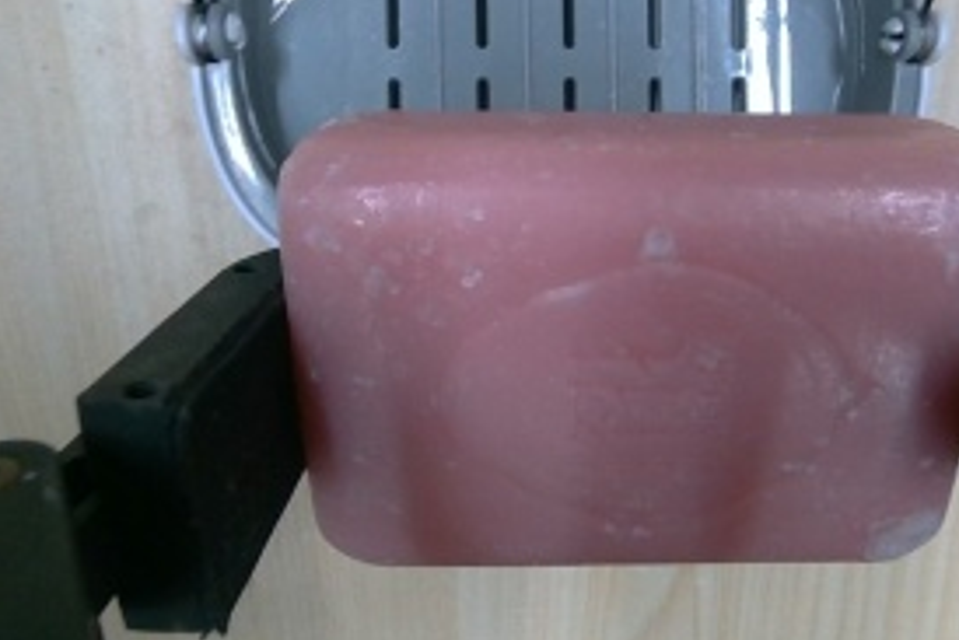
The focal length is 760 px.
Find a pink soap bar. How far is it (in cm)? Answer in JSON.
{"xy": [642, 316], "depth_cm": 7.1}
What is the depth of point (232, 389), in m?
0.068
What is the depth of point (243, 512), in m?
0.070
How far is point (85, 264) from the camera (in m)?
0.182
